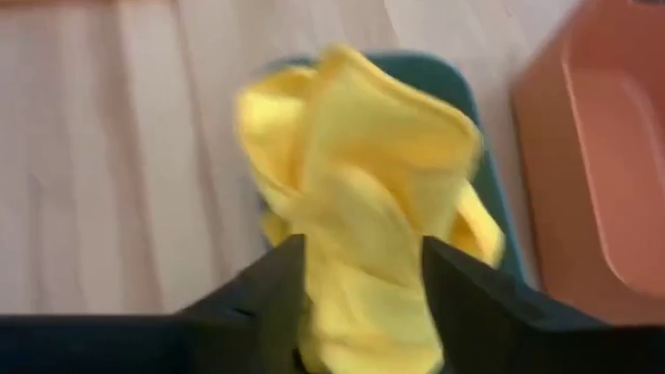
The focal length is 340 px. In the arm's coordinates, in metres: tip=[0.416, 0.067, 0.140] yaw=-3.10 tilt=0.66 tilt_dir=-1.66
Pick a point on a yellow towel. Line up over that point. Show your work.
Yellow towel: at (361, 149)
Where the gripper would land: (343, 261)
Error right in the image ≈ 0.005 m
Error up in the image ≈ 0.051 m
Image right, in the arm's axes = (cos(yaw), sin(yaw)) = (cos(-3.10), sin(-3.10)) = (-0.999, -0.042)
Image up, in the arm's axes = (-sin(yaw), cos(yaw)) = (0.042, -0.999)
Move = error right × image right + error up × image up = 0.005 × (-0.999, -0.042) + 0.051 × (0.042, -0.999) = (-0.003, -0.051) m
New position = tip + move = (0.416, 0.067) + (-0.003, -0.051) = (0.413, 0.016) m
Distance to move = √((-0.003)² + (-0.051)²) = 0.051 m
Lined up before moving (within 0.02 m)? 0.051 ≥ 0.02, so no
